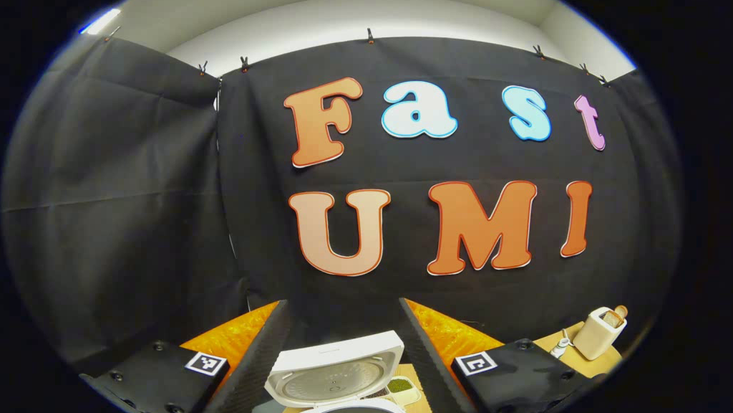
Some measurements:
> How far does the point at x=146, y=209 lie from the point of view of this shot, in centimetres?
About 39.4 centimetres.
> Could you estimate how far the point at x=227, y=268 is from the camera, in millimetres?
About 688 millimetres.
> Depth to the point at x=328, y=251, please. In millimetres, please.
About 677 millimetres.
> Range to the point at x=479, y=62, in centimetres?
About 52.1 centimetres.
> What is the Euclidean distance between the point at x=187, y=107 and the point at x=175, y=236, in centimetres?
About 52.8 centimetres.
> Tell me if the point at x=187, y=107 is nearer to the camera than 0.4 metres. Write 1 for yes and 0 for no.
0
